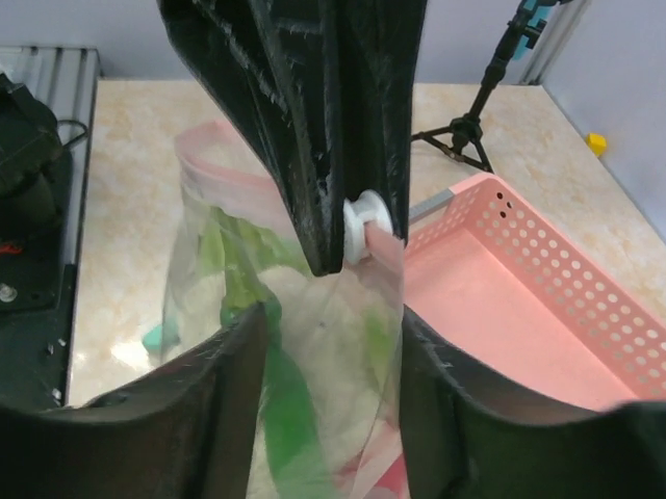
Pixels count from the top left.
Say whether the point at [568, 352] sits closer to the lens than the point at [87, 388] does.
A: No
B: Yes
A: No
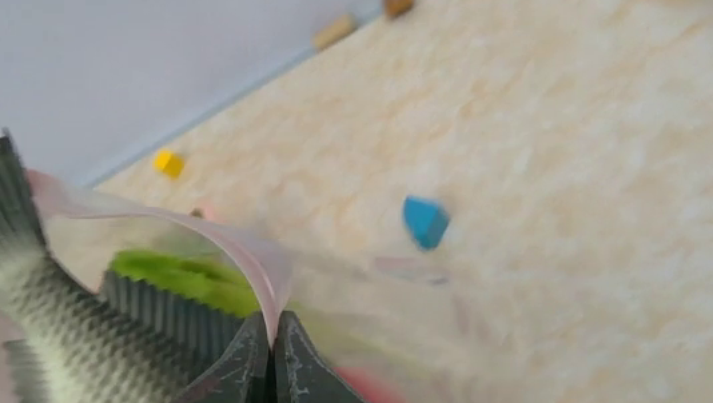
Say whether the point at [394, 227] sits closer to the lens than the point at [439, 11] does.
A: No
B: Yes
B: Yes
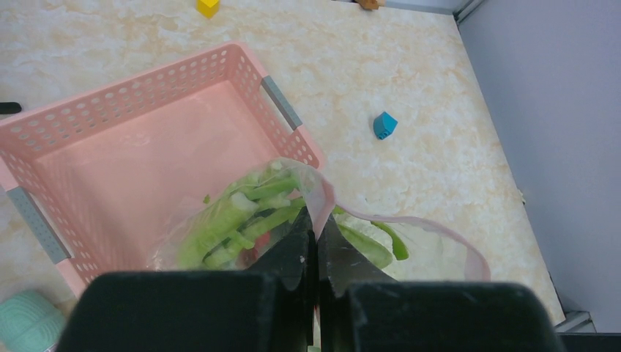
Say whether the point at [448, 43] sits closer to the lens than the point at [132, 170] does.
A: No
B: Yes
A: No
